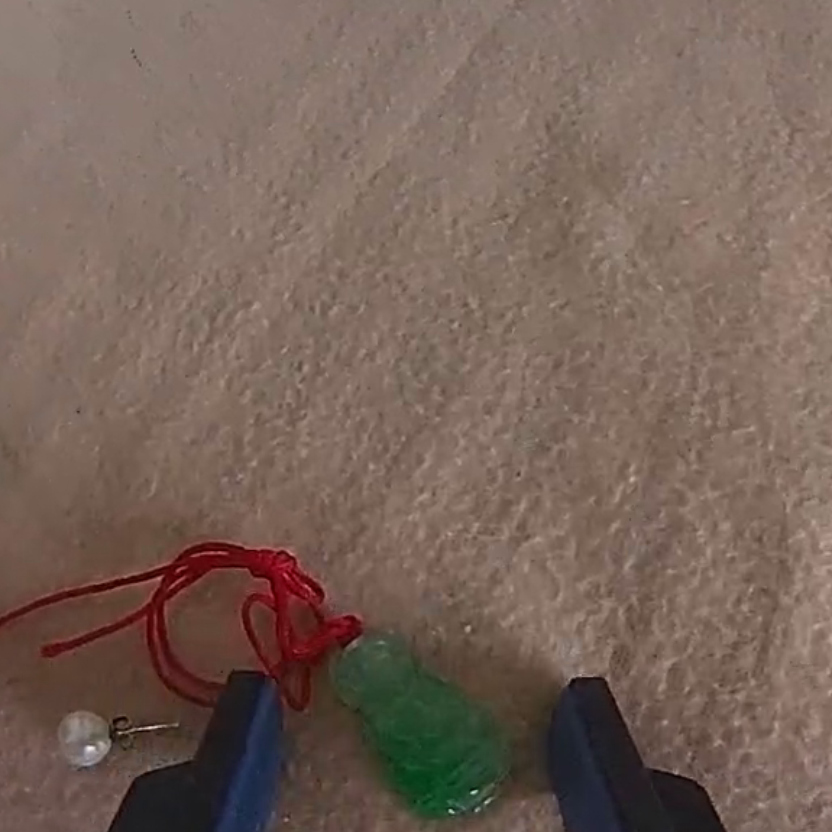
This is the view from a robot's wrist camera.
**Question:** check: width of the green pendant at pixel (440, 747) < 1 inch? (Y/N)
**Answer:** Y.

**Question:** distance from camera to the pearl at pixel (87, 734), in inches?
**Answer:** 4.8

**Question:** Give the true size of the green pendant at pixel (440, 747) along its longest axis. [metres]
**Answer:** 0.030

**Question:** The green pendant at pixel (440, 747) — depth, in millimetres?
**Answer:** 119

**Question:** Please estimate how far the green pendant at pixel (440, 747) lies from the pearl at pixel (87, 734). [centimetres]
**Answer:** 5.2

